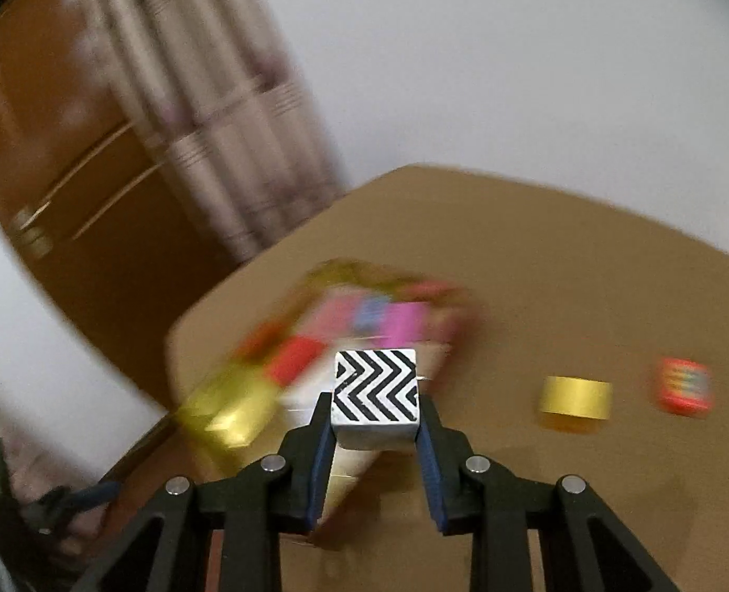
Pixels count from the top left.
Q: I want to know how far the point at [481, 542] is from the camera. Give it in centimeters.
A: 4.8 centimeters.
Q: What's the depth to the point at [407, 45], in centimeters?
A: 48.9 centimeters.
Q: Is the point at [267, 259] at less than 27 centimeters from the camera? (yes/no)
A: No.
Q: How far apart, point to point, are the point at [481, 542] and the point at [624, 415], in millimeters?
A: 246 millimeters.
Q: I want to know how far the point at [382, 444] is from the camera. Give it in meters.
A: 0.112 meters.
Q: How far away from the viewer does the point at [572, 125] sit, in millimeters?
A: 391 millimeters.
